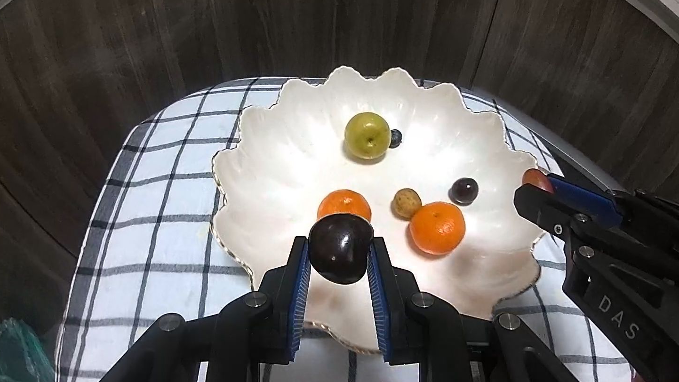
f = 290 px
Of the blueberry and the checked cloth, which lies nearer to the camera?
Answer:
checked cloth
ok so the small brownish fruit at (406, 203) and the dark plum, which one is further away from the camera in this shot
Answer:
small brownish fruit
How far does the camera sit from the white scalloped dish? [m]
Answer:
0.260
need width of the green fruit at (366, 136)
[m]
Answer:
0.048
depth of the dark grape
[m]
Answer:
0.261
